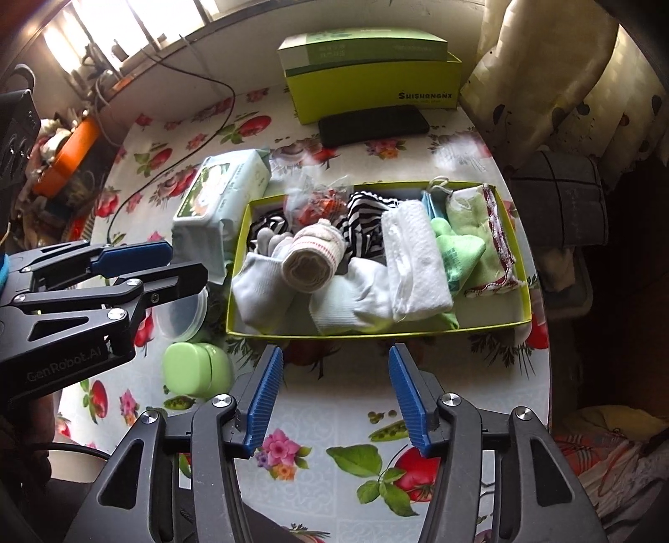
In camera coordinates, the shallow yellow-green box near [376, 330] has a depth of 20.7 centimeters.
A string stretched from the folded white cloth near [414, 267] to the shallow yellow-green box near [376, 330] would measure 5.9 centimeters.
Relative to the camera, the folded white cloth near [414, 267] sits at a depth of 19.8 centimeters.
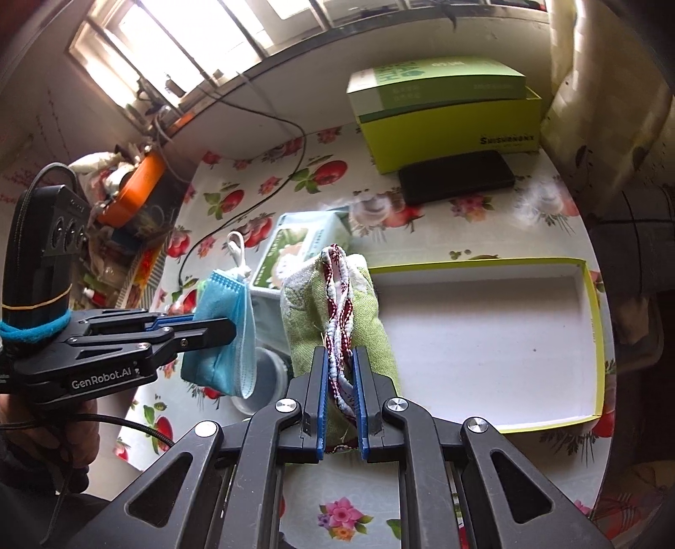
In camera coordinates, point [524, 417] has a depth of 16.8 centimeters.
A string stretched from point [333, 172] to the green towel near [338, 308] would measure 37.0 centimeters.
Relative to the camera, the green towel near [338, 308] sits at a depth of 12.9 centimeters.
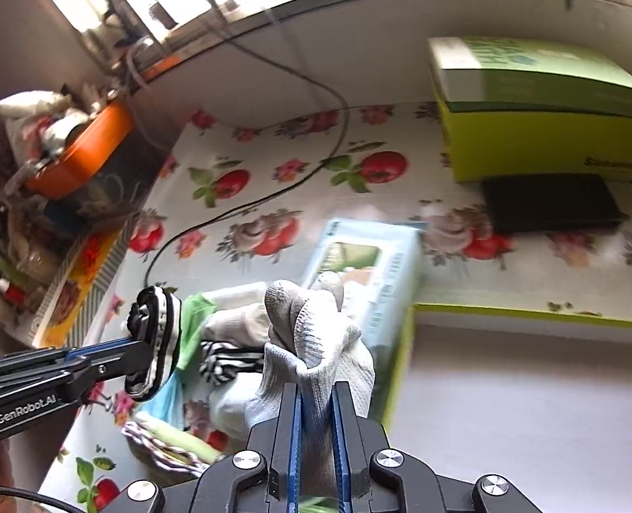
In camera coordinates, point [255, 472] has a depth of 6.7 centimeters.
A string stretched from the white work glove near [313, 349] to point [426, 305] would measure 17.0 centimeters.
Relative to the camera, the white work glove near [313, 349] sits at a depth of 11.8 centimeters.
